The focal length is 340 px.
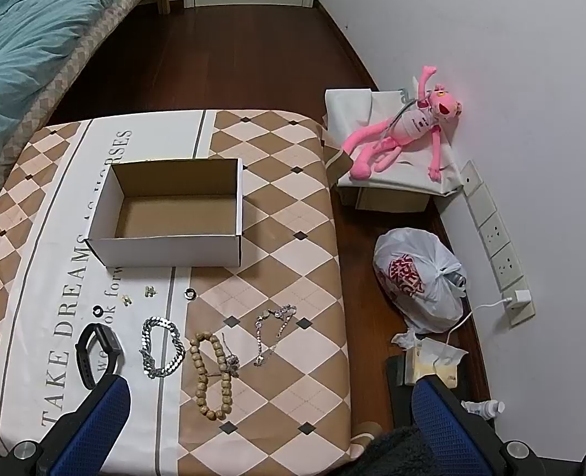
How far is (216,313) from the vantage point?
0.373 meters

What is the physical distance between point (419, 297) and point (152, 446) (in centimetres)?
65.6

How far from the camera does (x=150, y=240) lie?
34.2cm

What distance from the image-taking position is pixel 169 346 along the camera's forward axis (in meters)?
0.344

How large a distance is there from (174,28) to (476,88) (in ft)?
5.997

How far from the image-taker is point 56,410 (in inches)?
10.96

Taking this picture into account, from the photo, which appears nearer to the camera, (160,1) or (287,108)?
(287,108)

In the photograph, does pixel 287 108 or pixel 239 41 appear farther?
pixel 239 41

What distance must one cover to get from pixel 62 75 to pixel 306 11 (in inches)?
78.51

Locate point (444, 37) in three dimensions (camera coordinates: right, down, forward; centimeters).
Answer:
(46.5, -62.5, 82.6)

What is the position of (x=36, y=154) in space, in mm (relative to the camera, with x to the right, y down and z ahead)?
(-469, -176, 484)

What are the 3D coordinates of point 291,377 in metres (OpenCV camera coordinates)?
(-0.001, 0.150, 0.344)

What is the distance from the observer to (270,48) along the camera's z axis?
1.645 m

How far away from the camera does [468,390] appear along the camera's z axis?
2.425 ft

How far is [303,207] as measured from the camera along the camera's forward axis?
47.0 centimetres

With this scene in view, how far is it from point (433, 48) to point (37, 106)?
1123mm

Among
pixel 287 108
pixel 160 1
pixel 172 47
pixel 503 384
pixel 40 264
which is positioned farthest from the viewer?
pixel 160 1

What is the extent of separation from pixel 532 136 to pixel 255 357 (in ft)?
2.349

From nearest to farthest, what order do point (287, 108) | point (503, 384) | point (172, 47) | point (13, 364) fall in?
1. point (13, 364)
2. point (503, 384)
3. point (287, 108)
4. point (172, 47)

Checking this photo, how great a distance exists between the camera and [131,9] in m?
1.100

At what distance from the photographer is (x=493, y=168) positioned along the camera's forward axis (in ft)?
2.382

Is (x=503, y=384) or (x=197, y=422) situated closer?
(x=197, y=422)

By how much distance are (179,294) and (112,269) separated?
3.88 inches
